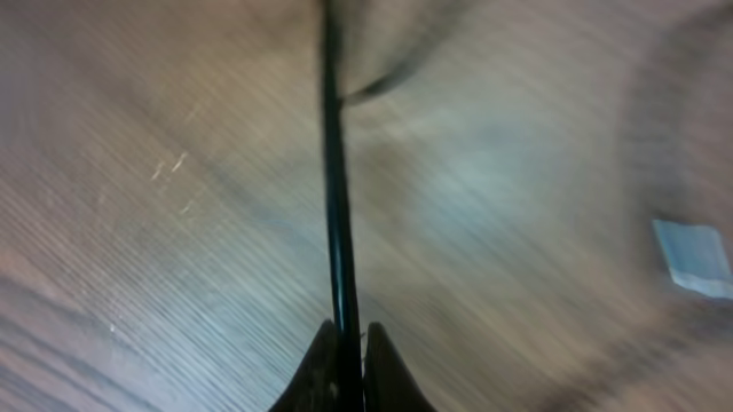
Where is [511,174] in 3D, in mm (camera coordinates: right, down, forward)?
(64, -13, 161)

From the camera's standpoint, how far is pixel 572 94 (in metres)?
0.159

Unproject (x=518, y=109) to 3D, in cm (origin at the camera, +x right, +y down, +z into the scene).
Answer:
(6.7, -4.1, 16.0)

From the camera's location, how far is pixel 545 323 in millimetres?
161

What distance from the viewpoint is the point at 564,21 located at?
0.520 feet

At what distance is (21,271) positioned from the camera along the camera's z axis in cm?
17.4

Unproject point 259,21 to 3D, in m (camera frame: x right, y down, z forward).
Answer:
(-0.046, -0.082, 0.165)

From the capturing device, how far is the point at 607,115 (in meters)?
0.158

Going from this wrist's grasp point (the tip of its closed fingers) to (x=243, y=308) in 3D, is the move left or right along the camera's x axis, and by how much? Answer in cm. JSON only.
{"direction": "left", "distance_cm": 5.4}

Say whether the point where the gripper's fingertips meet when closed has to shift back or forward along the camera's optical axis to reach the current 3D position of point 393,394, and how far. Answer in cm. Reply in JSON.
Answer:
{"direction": "back", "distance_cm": 3.4}

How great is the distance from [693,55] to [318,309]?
0.638ft

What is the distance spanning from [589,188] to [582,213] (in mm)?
11

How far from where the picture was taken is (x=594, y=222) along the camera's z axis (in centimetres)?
15.9

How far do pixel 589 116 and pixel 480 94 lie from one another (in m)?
0.047

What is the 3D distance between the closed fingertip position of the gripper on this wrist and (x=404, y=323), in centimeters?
7.4

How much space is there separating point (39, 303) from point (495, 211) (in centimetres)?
21.5

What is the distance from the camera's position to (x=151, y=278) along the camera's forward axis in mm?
170

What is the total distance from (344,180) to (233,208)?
0.171ft

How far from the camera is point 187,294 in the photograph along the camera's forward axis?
17.0 centimetres

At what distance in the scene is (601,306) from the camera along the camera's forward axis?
6.29 inches

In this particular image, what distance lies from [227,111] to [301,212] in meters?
0.057

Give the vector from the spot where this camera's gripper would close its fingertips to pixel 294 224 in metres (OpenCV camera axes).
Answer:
(-0.030, -0.026, 0.071)
